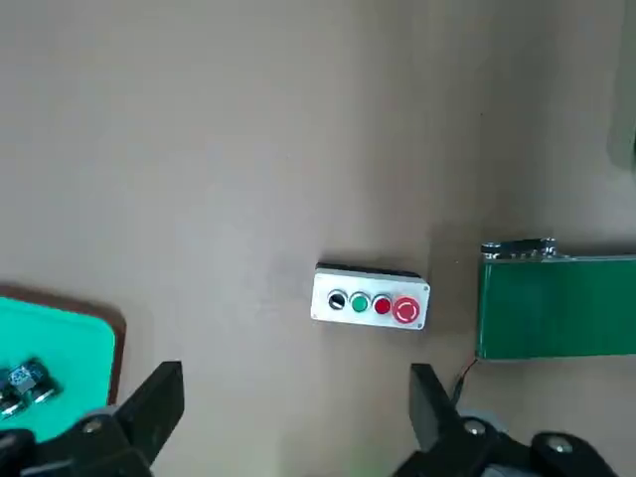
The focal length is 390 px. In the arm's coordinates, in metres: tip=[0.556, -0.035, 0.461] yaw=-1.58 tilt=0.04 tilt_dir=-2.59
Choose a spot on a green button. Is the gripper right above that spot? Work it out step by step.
Green button: pixel (359, 303)
Where the gripper would land: (312, 228)
Error right in the image ~ 0.067 m
Error up in the image ~ -0.100 m
Image right, in the arm's axes = (cos(yaw), sin(yaw)) = (cos(-1.58), sin(-1.58)) = (-0.009, -1.000)
Image up, in the arm's axes = (-sin(yaw), cos(yaw)) = (1.000, -0.009)
Move = error right * image right + error up * image up = 0.067 * (-0.009, -1.000) + (-0.100) * (1.000, -0.009) = (-0.101, -0.066) m
Goal = tip + move = (0.556, -0.035) + (-0.101, -0.066) = (0.455, -0.101) m
Length of the move = sqrt((-0.101)**2 + (-0.066)**2) = 0.121 m
Lined up (within 0.02 m)? 0.121 >= 0.02, so no
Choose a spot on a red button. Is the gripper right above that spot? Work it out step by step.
Red button: pixel (404, 308)
Where the gripper would land: (312, 228)
Error right in the image ~ 0.132 m
Error up in the image ~ -0.106 m
Image right, in the arm's axes = (cos(yaw), sin(yaw)) = (cos(-1.58), sin(-1.58)) = (-0.009, -1.000)
Image up, in the arm's axes = (-sin(yaw), cos(yaw)) = (1.000, -0.009)
Move = error right * image right + error up * image up = 0.132 * (-0.009, -1.000) + (-0.106) * (1.000, -0.009) = (-0.107, -0.131) m
Goal = tip + move = (0.556, -0.035) + (-0.107, -0.131) = (0.449, -0.166) m
Length of the move = sqrt((-0.107)**2 + (-0.131)**2) = 0.169 m
Lined up (within 0.02 m)? 0.169 >= 0.02, so no
